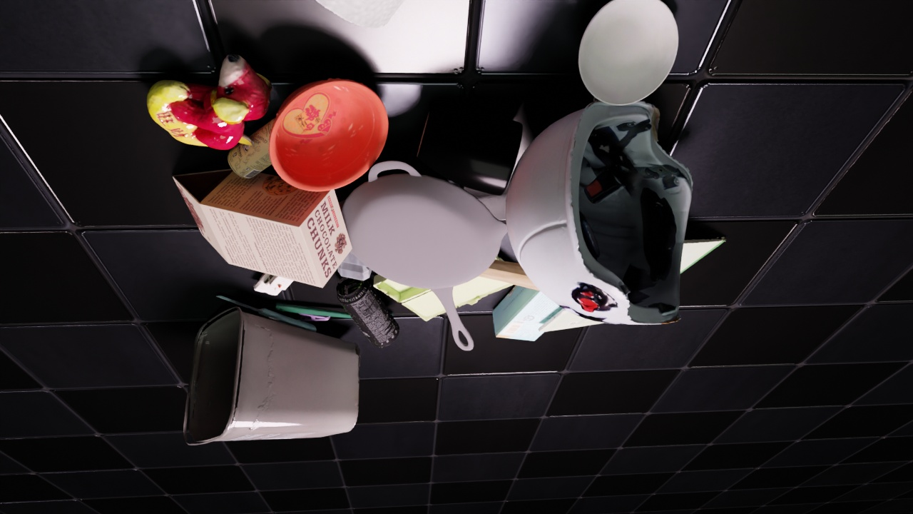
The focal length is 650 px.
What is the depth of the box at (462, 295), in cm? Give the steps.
Edges: (373, 283), (510, 285)
True size ≈ 20.6 cm
Size in the image = √((510 - 373)² + (285 - 283)²) = 137 px
Distance = focal length × true size / size in the image = 650 × 20.6 / 137 = 97.7 cm
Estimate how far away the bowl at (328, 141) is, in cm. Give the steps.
Edges: (269, 135), (387, 134)
True size ≈ 12.3 cm
Size in the image = √((387 - 269)² + (135 - 134)²) = 118 px
Distance = focal length × true size / size in the image = 650 × 12.3 / 118 = 67.8 cm
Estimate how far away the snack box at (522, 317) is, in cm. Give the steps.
Edges: (539, 291), (503, 338)
True size ≈ 9.2 cm
Size in the image = √((539 - 503)² + (338 - 291)²) = 59 px
Distance = focal length × true size / size in the image = 650 × 9.2 / 59 = 101.4 cm
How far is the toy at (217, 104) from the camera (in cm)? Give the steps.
Edges: (146, 101), (270, 101)
True size ≈ 12.6 cm
Size in the image = 270 - 146 = 124 px
Distance = focal length × true size / size in the image = 650 × 12.6 / 124 = 66.0 cm
